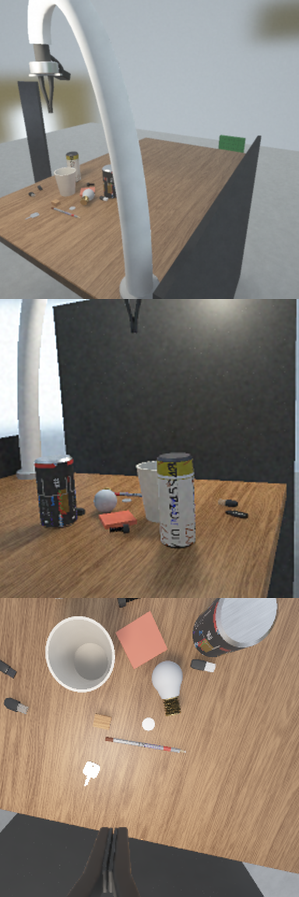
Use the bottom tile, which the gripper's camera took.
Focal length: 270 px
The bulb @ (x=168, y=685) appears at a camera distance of 0.40m.
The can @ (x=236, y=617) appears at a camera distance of 0.31m.
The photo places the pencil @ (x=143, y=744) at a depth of 0.45m.
